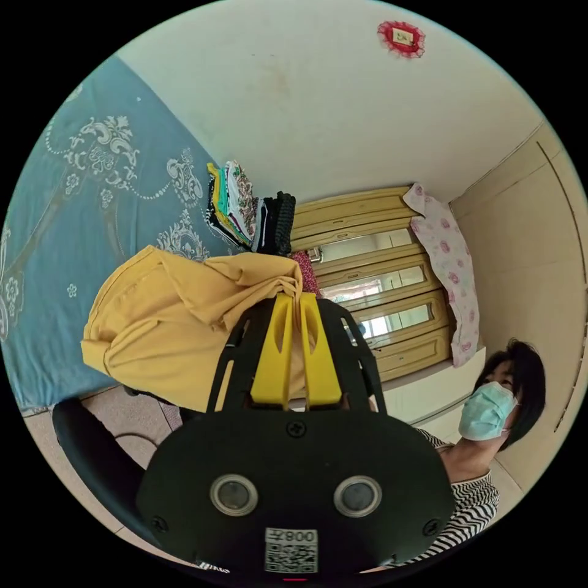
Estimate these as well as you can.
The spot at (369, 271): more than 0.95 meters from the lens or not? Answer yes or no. yes
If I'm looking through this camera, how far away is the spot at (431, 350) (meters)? The depth is 1.59 meters.
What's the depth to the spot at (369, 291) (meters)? About 1.76 meters.
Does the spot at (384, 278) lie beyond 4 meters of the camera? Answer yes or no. no
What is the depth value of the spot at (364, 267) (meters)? That's 1.75 meters.
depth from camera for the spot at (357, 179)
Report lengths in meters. Close to 1.47 meters.
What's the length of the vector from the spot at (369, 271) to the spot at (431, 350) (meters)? I'd say 1.21 meters.
